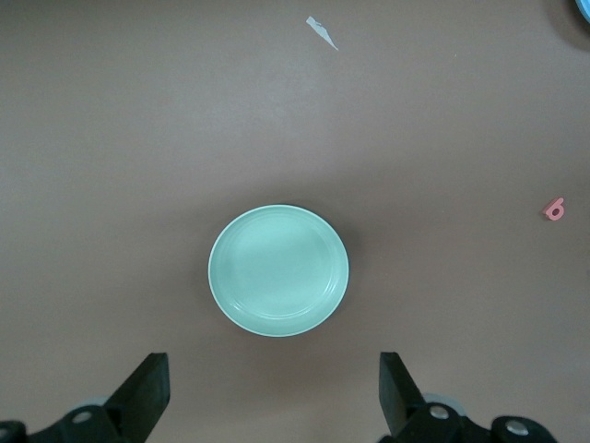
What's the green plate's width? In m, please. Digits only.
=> 0.197
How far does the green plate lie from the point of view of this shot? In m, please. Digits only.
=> 0.521
